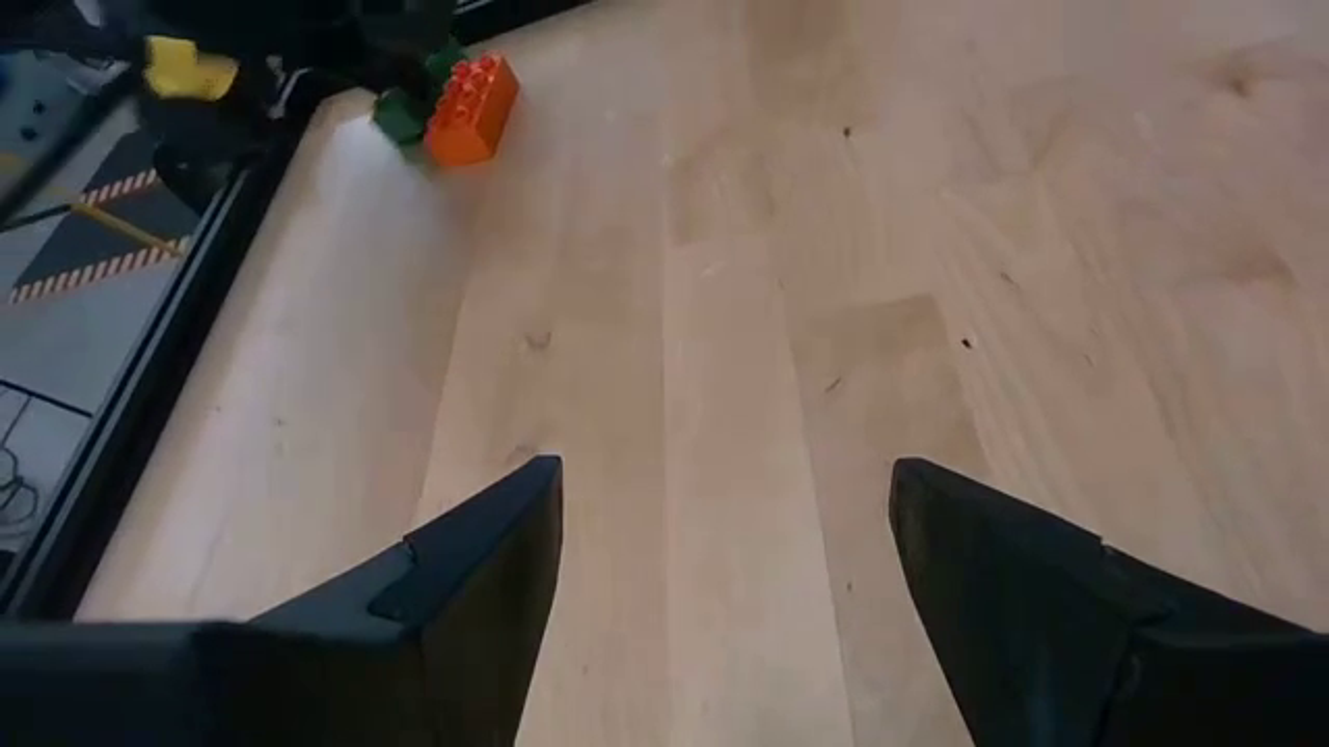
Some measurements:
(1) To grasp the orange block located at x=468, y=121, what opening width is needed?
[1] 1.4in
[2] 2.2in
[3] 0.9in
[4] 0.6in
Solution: [1] 1.4in
